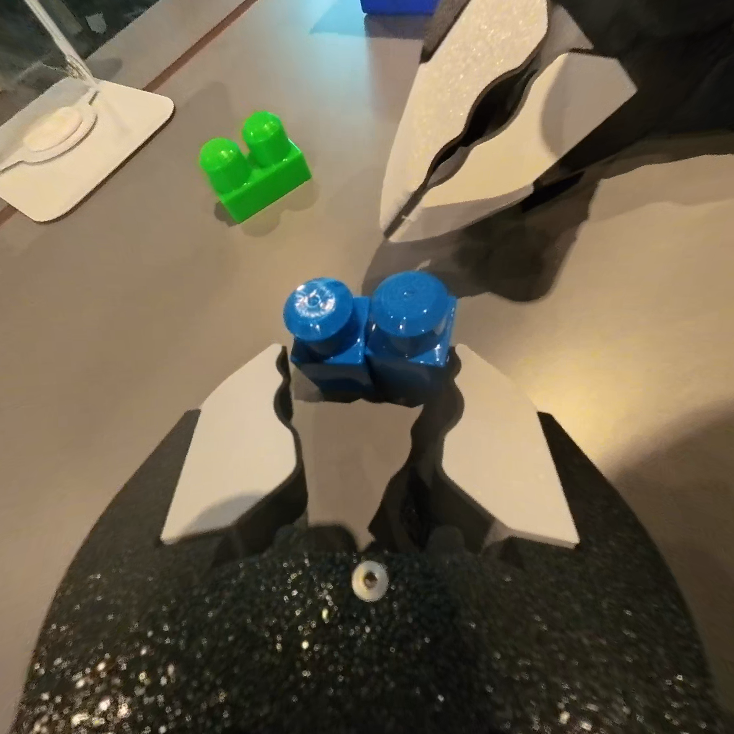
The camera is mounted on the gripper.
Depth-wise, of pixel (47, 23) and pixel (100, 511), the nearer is pixel (100, 511).
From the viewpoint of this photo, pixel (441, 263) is 17.7 cm away.
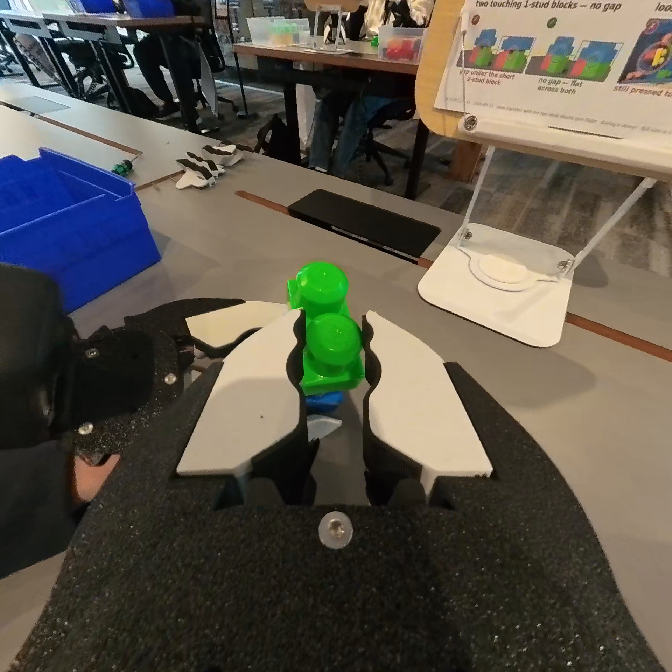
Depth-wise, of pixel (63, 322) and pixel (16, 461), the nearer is pixel (63, 322).
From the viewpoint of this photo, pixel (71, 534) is 19.9 cm away.
